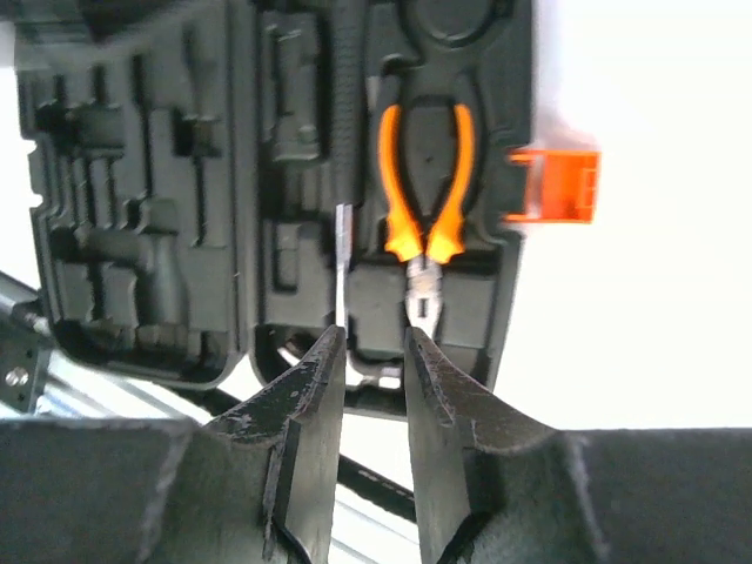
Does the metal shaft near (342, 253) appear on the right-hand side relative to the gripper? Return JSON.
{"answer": false}
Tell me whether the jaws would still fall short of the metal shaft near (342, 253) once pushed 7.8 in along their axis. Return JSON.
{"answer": false}
